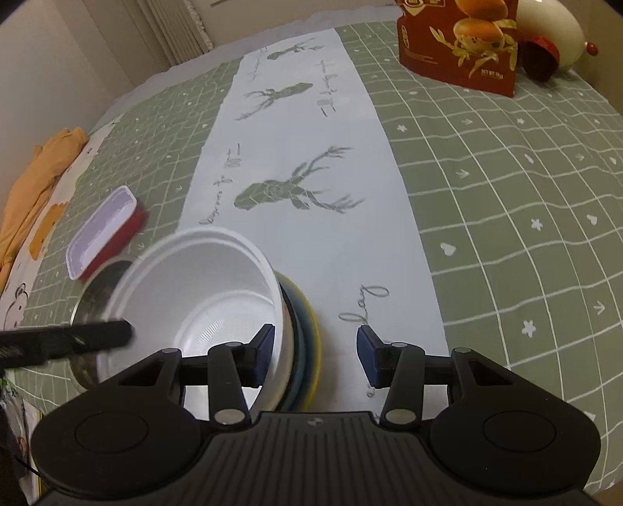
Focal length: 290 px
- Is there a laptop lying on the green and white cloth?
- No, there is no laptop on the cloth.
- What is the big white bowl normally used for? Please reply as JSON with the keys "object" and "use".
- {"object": "white bowl", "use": "holding or serving food"}
- How far is the soft green checked tablecloth at 506,202 from the point at 234,241? Round it.
- 0.28 m.
- what depth is the soft green checked tablecloth at 506,202 at
Round it.
- 0.26 m.
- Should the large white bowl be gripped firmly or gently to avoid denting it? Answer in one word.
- Gently
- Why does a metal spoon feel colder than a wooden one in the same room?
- Metal conducts heat away from your hand faster than wood does.
